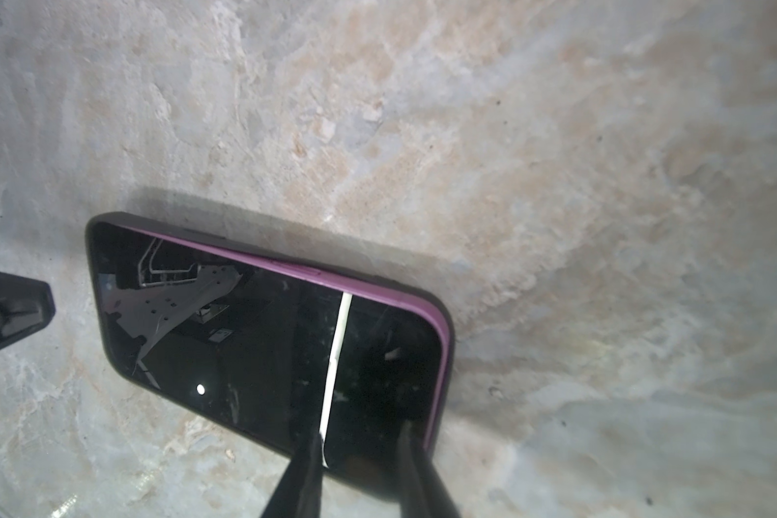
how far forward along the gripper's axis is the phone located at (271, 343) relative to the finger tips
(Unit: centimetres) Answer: 2.8
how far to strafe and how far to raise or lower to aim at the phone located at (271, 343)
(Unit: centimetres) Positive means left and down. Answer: (2.9, -1.3)
